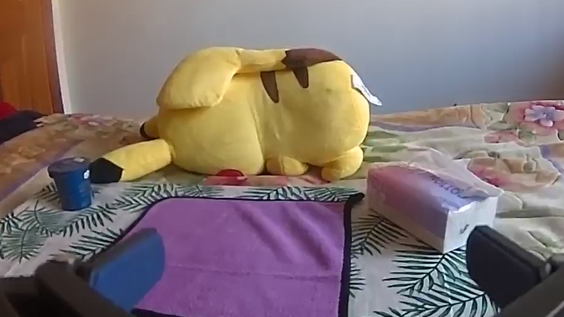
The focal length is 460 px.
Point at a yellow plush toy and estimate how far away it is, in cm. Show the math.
Position in the image: (251, 112)
Edges: (234, 47), (235, 169)
Apparent size = √((235 - 234)² + (169 - 47)²) = 122 px
True size ≈ 20.8 cm
Distance from the camera = focal length × true size / apparent size = 460 × 20.8 / 122 = 78.4 cm
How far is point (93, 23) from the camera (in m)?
1.78
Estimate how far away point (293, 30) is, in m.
1.71
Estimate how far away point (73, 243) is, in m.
0.49
